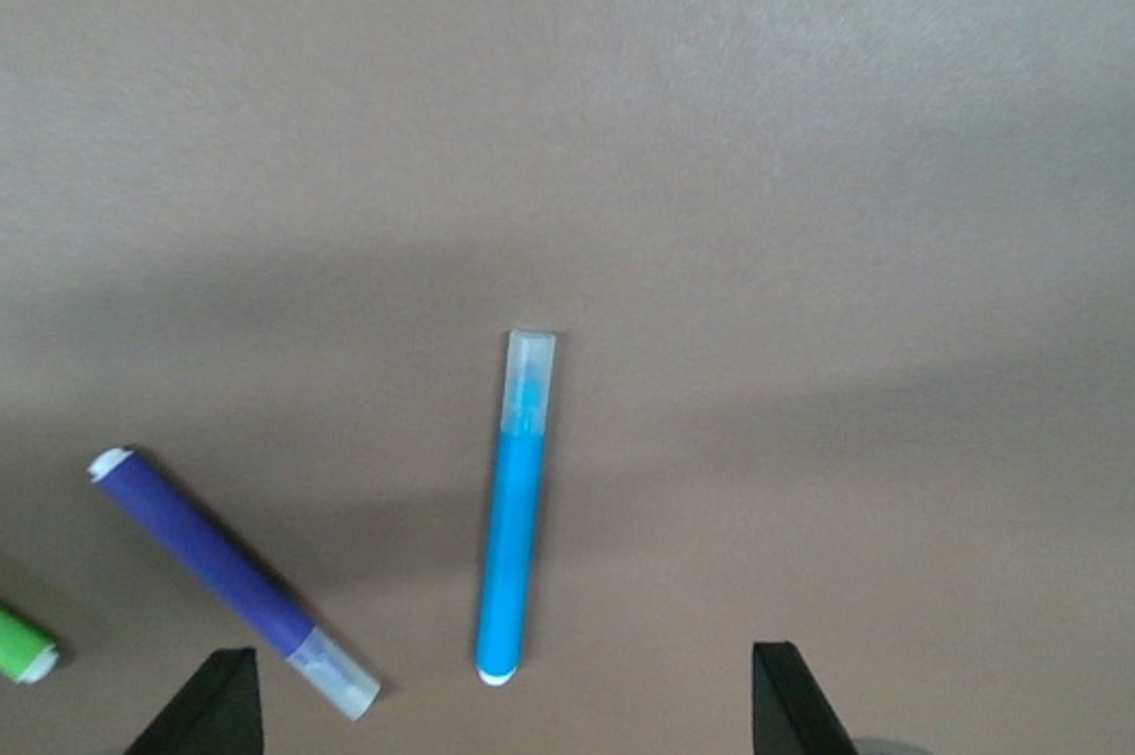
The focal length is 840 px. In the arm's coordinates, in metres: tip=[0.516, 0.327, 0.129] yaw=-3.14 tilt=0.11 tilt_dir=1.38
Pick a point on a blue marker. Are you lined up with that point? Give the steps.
Blue marker: pixel (518, 510)
Where the gripper would land: (534, 444)
Error right in the image ≈ -0.006 m
Error up in the image ≈ -0.024 m
Image right, in the arm's axes = (cos(yaw), sin(yaw)) = (cos(-3.14), sin(-3.14)) = (-1.000, -0.002)
Image up, in the arm's axes = (-sin(yaw), cos(yaw)) = (0.002, -1.000)
Move = error right * image right + error up * image up = -0.006 * (-1.000, -0.002) + (-0.024) * (0.002, -1.000) = (0.006, 0.024) m
Goal = tip + move = (0.516, 0.327) + (0.006, 0.024) = (0.522, 0.351) m
Length of the move = sqrt(0.006^2 + 0.024^2) = 0.025 m
Lined up (within 0.02 m)? 0.025 >= 0.02, so no
